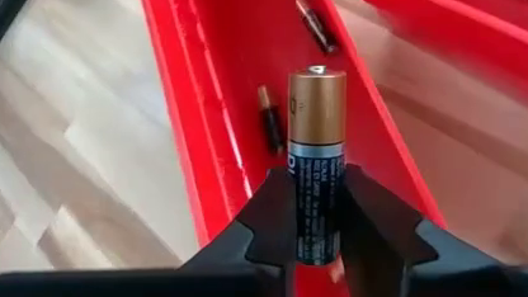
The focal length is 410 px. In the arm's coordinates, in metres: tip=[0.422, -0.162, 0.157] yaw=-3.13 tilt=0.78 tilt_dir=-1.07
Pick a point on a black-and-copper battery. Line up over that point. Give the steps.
Black-and-copper battery: at (316, 163)
Spot straight below the gripper: (324, 182)
Gap right in the image ≈ 0.005 m
Gap up in the image ≈ 0.002 m
Image right, in the arm's axes = (cos(yaw), sin(yaw)) = (cos(-3.13), sin(-3.13)) = (-1.000, -0.012)
Image up, in the arm's axes = (-sin(yaw), cos(yaw)) = (0.012, -1.000)
Move = gap right · image right + gap up · image up = 0.005 · (-1.000, -0.012) + 0.002 · (0.012, -1.000) = (-0.005, -0.002) m
Goal = tip + move = (0.422, -0.162) + (-0.005, -0.002) = (0.417, -0.164) m
Distance to move = √((-0.005)² + (-0.002)²) = 0.005 m
Lined up to begin with (within 0.02 m)? 0.005 < 0.02, so yes
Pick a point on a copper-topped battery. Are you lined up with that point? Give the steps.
Copper-topped battery: at (316, 83)
Spot straight below the gripper: (324, 182)
Gap right in the image ≈ 0.008 m
Gap up in the image ≈ 0.018 m
Image right, in the arm's axes = (cos(yaw), sin(yaw)) = (cos(-3.13), sin(-3.13)) = (-1.000, -0.012)
Image up, in the arm's axes = (-sin(yaw), cos(yaw)) = (0.012, -1.000)
Move = gap right · image right + gap up · image up = 0.008 · (-1.000, -0.012) + 0.018 · (0.012, -1.000) = (-0.008, -0.018) m
Goal = tip + move = (0.422, -0.162) + (-0.008, -0.018) = (0.414, -0.180) m
Distance to move = √((-0.008)² + (-0.018)²) = 0.01970 m
Lined up (within 0.02 m)? 0.01970 < 0.02, so yes
